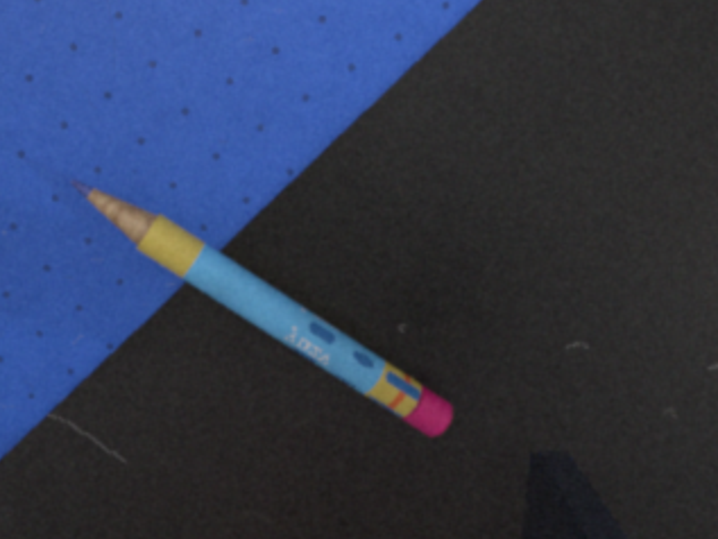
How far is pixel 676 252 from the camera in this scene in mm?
180

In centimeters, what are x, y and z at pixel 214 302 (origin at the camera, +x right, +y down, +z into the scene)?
(-3.3, 0.7, 17.3)

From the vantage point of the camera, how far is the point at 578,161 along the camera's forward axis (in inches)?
6.71

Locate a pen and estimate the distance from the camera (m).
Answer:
(275,313), 0.166 m

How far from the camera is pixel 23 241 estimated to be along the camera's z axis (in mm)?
165

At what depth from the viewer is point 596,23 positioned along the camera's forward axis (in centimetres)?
16.1

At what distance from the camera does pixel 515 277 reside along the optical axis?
0.178 meters

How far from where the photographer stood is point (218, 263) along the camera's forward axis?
16.2cm

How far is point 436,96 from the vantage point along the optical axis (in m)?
0.163

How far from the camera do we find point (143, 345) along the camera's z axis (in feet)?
0.572

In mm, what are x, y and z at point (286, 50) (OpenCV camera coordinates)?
(-15, -45, 158)
